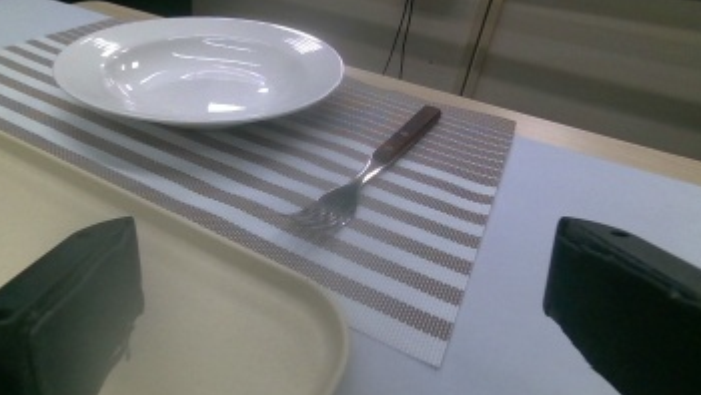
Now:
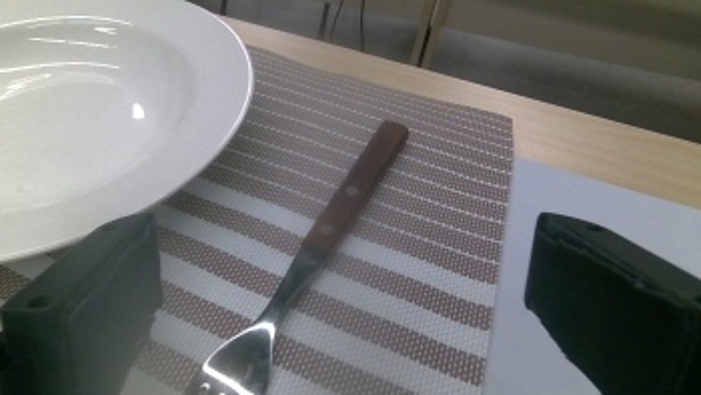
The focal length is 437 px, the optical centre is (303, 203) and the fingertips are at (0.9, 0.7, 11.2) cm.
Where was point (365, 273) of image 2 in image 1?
[412, 175]
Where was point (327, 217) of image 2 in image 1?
[389, 142]
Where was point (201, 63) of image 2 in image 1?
[308, 63]
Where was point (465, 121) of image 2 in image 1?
[481, 118]
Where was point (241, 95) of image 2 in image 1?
[334, 80]
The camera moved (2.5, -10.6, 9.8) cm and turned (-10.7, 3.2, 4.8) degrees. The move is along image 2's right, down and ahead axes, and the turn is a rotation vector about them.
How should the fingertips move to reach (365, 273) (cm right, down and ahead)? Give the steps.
In image 1: (412, 175)
Lens distortion: small
With the camera's turn undone = (412, 175) rotated by (10.7, -3.2, -4.8) degrees = (383, 84)
Disparity in y = 84 - 273 = -189 px
Pixels from centre = 84 - 203 = -119 px
Depth = (focal length * move down - pixels from centre * move ahead) / disparity = (437 * (-10.6) - (-119) * 9.8) / (-189) = (-4632.2 - (-1166.2)) / (-189) = -3466 / (-189) = 18.3 cm
Right of the camera = (x - centre x) * depth / focal length = (365 - 303) * 18.3 / 437 = 2.6 cm
Down from the camera = (y - centre y) * depth / focal length = (273 - 203) * 18.3 / 437 = 2.9 cm
Offset = (right, down, depth) - fingertips = (2.6, 2.9, 18.3) - (0.9, 0.7, 11.2) = (1.7, 2.2, 7.1) cm
Is that point where the fingertips would close? no
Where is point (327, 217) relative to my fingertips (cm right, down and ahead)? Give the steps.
In image 1: (389, 142)
Lens distortion: small
With the camera's turn undone = (389, 142) rotated by (10.7, -3.2, -4.8) degrees = (358, 50)
Disparity in y = 50 - 217 = -167 px
Pixels from centre = 50 - 203 = -153 px
Depth = (focal length * move down - pixels from centre * move ahead) / disparity = (437 * (-10.6) - (-153) * 9.8) / (-167) = (-4632.2 - (-1499.4)) / (-167) = -3132.8 / (-167) = 18.8 cm
Right of the camera = (x - centre x) * depth / focal length = (327 - 303) * 18.8 / 437 = 1.0 cm
Down from the camera = (y - centre y) * depth / focal length = (217 - 203) * 18.8 / 437 = 0.6 cm
Offset = (right, down, depth) - fingertips = (1.0, 0.6, 18.8) - (0.9, 0.7, 11.2) = (0.1, -0.1, 7.6) cm
Is that point where the fingertips would close? no
